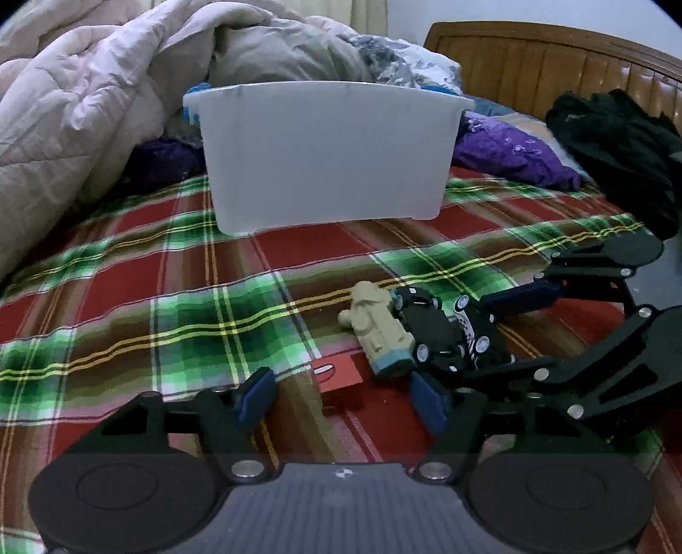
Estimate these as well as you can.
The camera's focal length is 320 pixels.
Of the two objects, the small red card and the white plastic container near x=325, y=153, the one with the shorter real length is the small red card.
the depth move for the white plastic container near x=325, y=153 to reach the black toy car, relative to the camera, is closer
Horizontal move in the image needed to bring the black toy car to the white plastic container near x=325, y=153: left.
